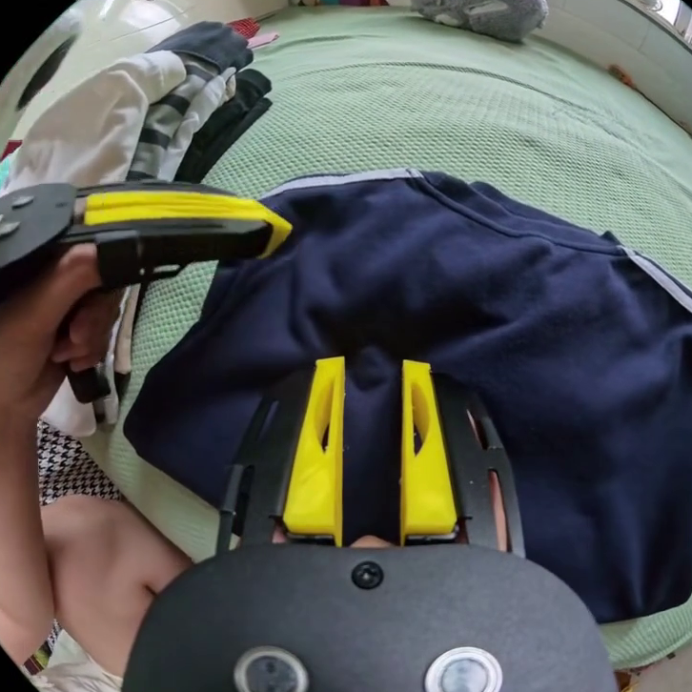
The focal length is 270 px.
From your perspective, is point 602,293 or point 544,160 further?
point 544,160

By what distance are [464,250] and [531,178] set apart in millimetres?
133

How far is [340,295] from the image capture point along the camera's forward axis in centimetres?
16.0

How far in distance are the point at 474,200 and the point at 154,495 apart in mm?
362

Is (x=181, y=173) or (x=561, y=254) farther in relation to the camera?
(x=181, y=173)

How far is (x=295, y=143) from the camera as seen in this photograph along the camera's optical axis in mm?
223

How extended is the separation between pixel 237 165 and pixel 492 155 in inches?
9.60

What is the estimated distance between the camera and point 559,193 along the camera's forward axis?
0.170 meters

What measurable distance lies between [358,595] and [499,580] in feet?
0.097

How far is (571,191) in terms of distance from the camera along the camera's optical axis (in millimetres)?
170

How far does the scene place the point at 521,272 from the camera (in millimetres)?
142

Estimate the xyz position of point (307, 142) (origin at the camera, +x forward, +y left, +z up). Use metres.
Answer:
(0.220, 0.042, 0.198)

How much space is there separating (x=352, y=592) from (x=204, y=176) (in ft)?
1.102

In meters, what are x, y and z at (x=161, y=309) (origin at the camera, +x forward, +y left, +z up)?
(0.213, 0.168, 0.036)

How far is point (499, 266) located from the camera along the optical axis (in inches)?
5.63

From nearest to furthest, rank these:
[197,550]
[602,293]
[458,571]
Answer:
[458,571], [602,293], [197,550]

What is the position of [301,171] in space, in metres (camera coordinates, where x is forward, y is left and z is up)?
(0.211, 0.043, 0.155)

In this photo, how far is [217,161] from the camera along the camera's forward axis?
0.778 feet

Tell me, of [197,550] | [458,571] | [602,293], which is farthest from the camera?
[197,550]

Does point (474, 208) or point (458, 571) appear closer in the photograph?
point (458, 571)

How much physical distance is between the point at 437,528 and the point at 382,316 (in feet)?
0.396

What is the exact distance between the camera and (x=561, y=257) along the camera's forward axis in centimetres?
13.8

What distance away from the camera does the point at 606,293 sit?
0.401 feet
